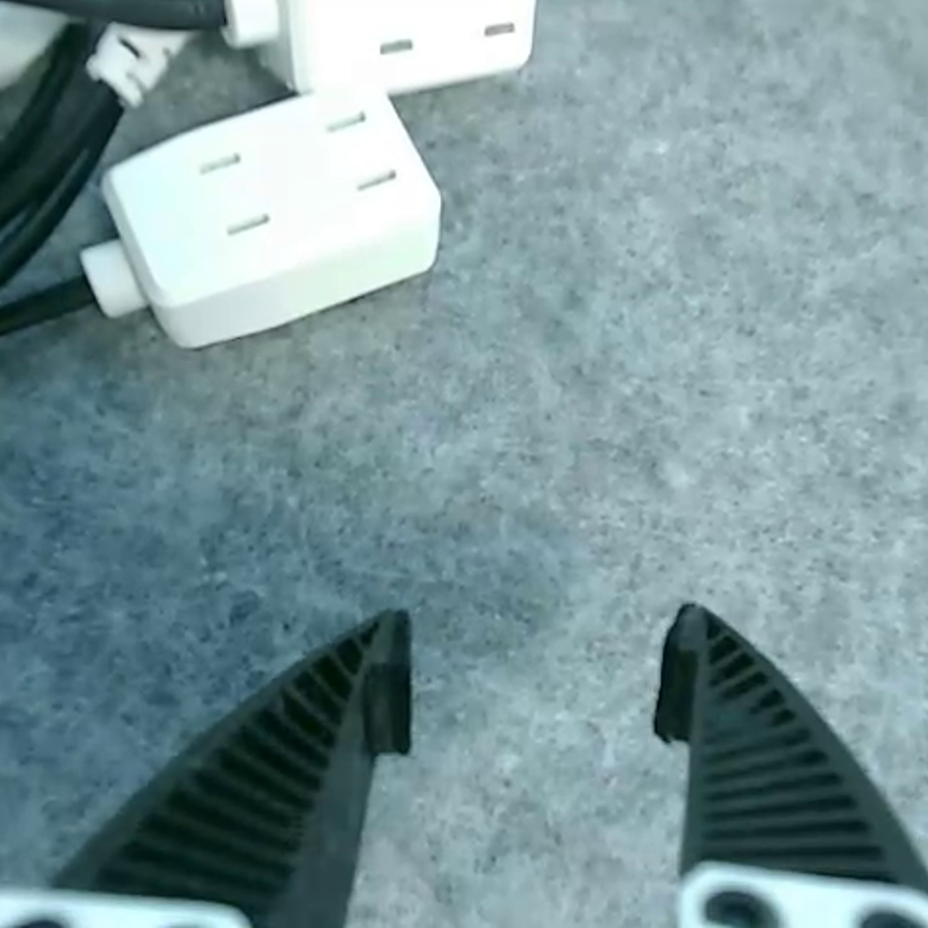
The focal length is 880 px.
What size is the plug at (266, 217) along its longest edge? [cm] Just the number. 5.7
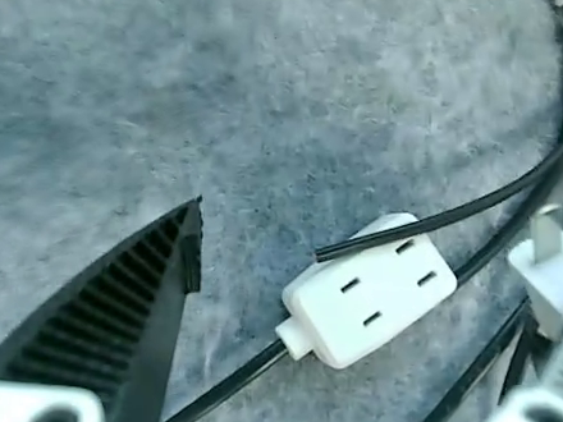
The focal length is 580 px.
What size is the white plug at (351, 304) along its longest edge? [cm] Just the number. 5.5
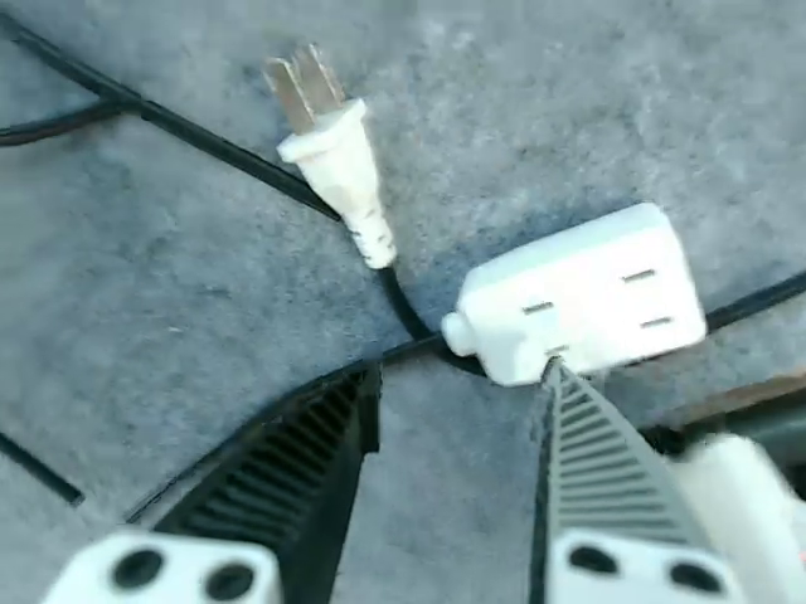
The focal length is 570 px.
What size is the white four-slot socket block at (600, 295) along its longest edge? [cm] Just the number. 6.5
